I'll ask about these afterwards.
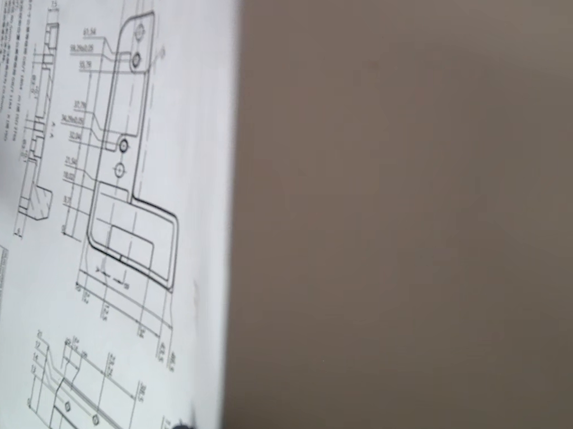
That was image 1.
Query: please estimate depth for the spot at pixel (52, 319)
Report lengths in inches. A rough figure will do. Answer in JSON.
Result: {"value_in": 5}
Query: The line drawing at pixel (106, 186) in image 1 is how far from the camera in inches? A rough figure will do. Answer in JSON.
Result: {"value_in": 4}
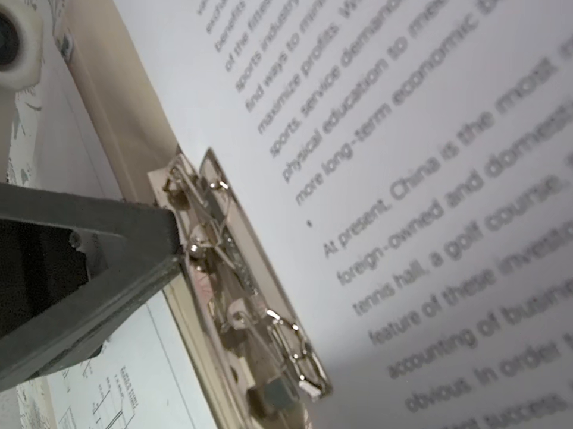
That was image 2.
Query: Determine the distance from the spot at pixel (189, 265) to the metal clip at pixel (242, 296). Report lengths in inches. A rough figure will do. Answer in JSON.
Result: {"value_in": 1}
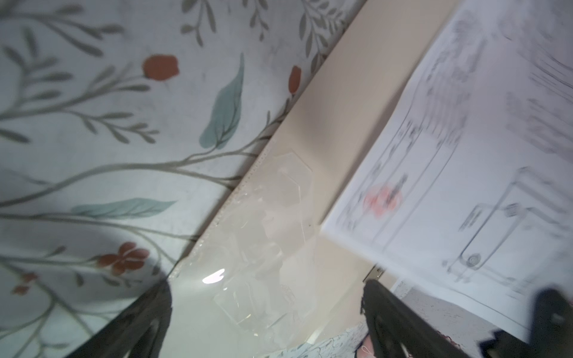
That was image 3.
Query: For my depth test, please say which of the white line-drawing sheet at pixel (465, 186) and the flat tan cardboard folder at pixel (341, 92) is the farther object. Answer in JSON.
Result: {"value": "white line-drawing sheet"}
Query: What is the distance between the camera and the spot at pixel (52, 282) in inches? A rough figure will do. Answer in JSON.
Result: {"value_in": 3}
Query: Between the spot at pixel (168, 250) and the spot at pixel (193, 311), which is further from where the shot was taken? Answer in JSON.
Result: {"value": "spot at pixel (193, 311)"}
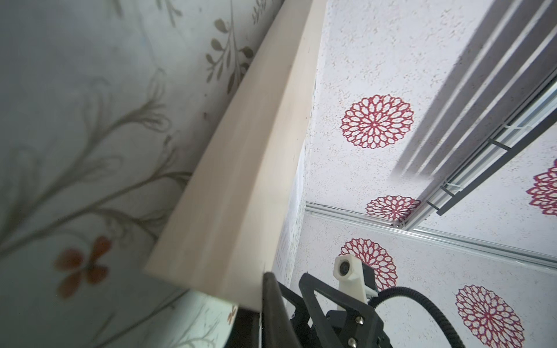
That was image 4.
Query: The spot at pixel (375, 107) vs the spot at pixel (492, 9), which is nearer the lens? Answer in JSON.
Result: {"value": "spot at pixel (492, 9)"}
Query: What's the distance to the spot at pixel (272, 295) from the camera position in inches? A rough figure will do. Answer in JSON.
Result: {"value_in": 3}
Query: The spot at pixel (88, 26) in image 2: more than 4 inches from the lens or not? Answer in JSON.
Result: {"value": true}
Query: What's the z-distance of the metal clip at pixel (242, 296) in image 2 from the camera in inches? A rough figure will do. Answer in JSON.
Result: {"value_in": 4}
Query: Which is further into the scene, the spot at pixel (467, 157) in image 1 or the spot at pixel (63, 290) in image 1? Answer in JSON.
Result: {"value": "spot at pixel (63, 290) in image 1"}
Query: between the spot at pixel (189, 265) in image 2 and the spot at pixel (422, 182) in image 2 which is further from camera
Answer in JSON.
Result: {"value": "spot at pixel (189, 265) in image 2"}
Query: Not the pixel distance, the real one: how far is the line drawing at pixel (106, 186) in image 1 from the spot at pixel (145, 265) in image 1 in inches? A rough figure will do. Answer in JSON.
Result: {"value_in": 1}
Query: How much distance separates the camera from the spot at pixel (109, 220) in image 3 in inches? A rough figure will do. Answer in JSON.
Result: {"value_in": 3}
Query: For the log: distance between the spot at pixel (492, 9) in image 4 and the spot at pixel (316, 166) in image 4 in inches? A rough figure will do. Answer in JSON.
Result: {"value_in": 19}
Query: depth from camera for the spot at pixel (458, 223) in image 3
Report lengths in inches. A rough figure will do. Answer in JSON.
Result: {"value_in": 6}
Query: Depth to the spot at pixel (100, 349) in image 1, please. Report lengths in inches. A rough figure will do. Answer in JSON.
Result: {"value_in": 4}
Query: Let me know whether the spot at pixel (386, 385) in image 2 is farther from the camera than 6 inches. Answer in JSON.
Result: {"value": false}
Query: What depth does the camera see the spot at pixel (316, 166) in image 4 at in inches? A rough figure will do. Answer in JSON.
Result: {"value_in": 28}
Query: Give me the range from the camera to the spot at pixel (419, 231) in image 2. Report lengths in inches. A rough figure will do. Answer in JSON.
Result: {"value_in": 3}
